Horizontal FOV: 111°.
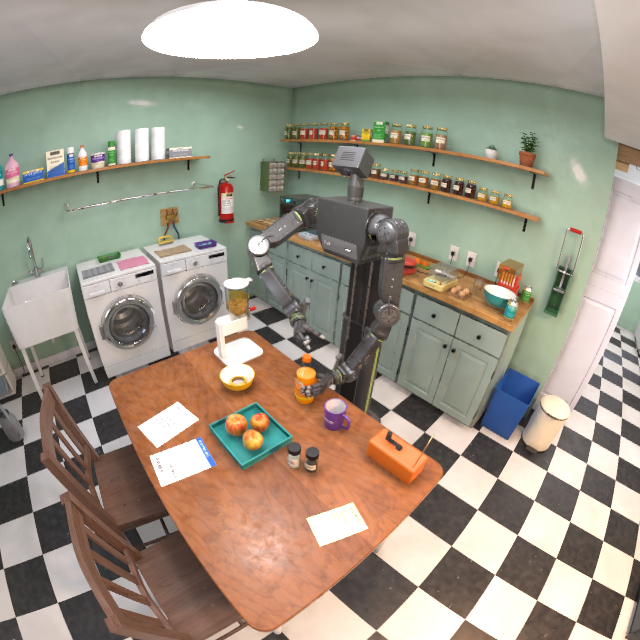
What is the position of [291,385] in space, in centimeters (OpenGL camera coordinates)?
(-11.9, -27.4, -136.3)

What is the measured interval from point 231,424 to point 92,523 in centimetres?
57.4

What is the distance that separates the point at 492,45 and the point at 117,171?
2806 mm

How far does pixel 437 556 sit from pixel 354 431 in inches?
37.35

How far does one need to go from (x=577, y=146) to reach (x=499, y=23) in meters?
1.02

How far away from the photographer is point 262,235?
1309 mm

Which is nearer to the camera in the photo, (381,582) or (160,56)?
(381,582)

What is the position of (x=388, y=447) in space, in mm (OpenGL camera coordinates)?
(219, -408, -991)

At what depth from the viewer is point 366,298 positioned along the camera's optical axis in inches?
59.46

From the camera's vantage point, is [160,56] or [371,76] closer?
[160,56]

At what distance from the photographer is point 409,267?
7.101ft

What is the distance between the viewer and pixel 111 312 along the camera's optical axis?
210.1 centimetres

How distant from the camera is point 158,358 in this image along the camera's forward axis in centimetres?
259.1

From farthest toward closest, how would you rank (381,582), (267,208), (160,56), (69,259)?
(267,208), (69,259), (160,56), (381,582)

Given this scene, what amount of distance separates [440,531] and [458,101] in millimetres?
2771

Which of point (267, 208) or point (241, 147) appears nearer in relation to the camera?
point (241, 147)

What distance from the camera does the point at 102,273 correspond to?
6.775ft

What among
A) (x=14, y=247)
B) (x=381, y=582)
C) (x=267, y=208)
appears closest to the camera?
(x=381, y=582)

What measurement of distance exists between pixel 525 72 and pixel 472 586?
2.84m

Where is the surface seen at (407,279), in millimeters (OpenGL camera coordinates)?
(577, 267, -2120)

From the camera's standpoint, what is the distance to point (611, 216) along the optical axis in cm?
148.5

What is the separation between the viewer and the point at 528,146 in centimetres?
160.5

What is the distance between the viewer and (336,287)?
8.718 feet
